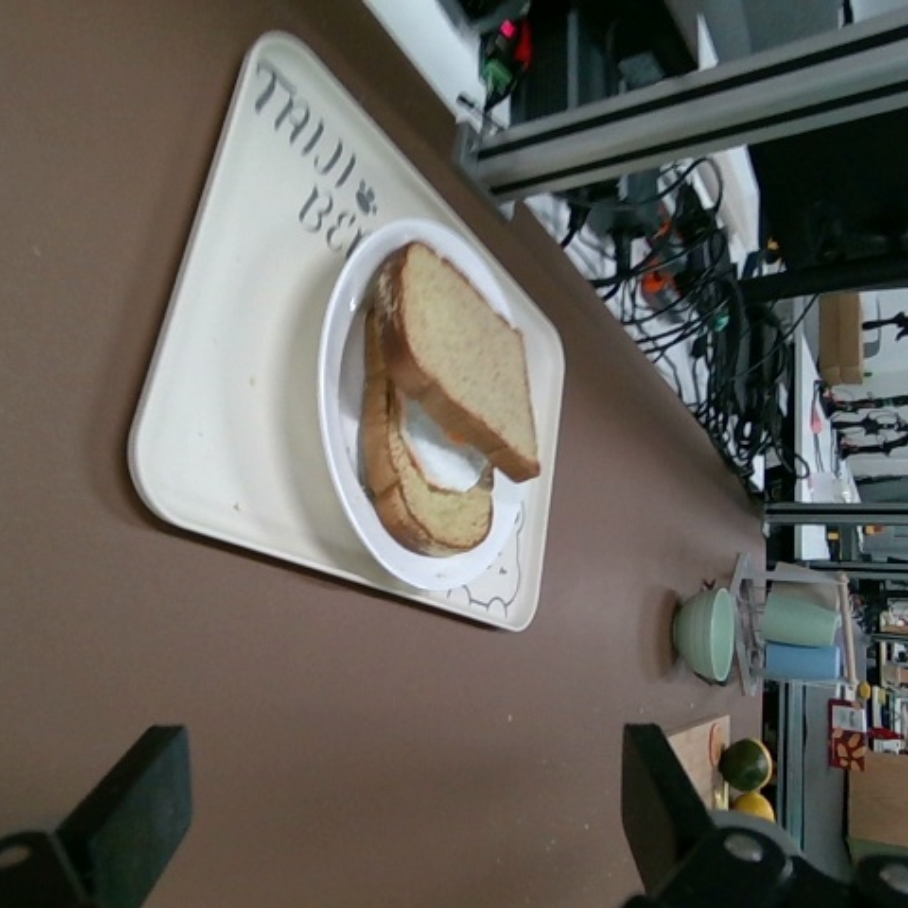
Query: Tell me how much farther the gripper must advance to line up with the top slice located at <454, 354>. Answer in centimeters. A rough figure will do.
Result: 26 cm.
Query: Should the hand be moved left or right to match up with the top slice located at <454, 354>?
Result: Right.
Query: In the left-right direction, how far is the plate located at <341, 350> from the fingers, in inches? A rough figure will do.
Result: Left: 2 in.
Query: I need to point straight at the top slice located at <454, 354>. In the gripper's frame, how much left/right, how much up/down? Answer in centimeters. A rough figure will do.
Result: Right: 1 cm / up: 10 cm.
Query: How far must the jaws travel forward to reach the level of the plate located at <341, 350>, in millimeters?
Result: 261 mm.
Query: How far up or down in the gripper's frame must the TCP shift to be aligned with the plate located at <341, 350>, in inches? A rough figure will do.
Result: Up: 4 in.
